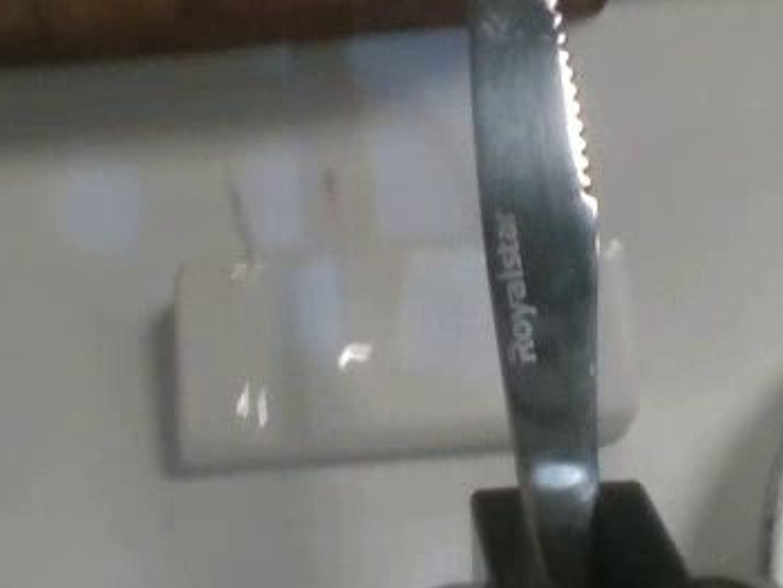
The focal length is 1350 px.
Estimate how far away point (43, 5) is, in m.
0.33
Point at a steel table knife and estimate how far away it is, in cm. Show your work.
Location: (533, 182)
Edges: (486, 240), (595, 229)
Span in pixels = √((595 − 486)² + (240 − 229)²) = 110 px
Physical span ≈ 1.4 cm
Distance = focal length × physical span ÷ span in pixels = 1350 × 1.4 ÷ 110 = 17.2 cm
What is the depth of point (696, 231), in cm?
33.2
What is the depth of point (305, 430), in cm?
30.0
